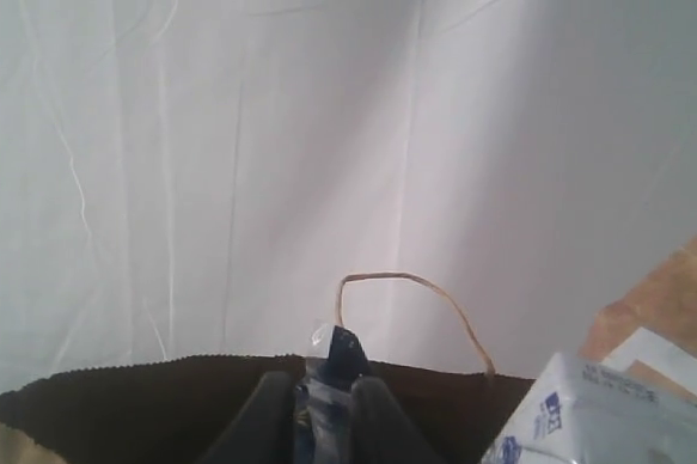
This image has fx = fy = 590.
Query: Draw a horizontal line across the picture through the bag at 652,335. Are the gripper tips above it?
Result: No.
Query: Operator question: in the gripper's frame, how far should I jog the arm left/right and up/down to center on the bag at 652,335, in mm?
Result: To center the bag at 652,335 on the tool axis, the gripper moves 127 millimetres to the right and 34 millimetres down.
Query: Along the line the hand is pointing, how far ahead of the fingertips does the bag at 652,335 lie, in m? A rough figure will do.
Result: 0.10 metres.
